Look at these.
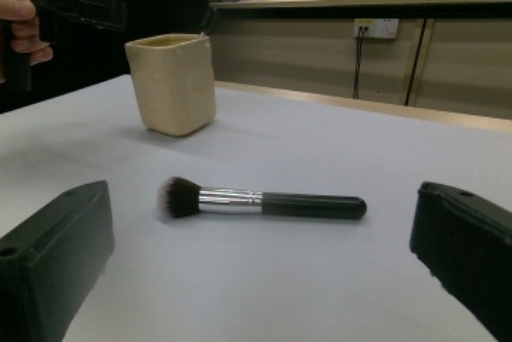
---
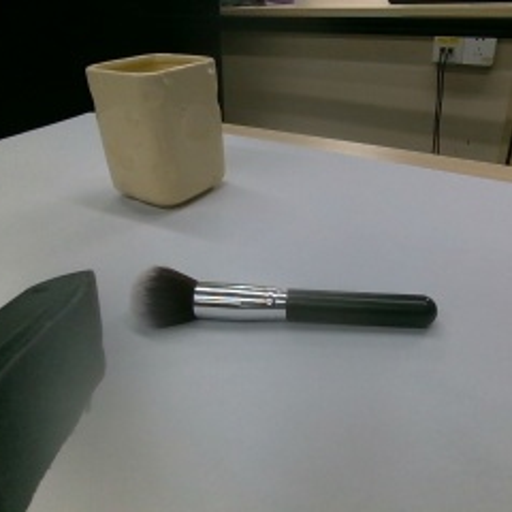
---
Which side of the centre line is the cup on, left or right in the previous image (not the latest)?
left

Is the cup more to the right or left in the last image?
left

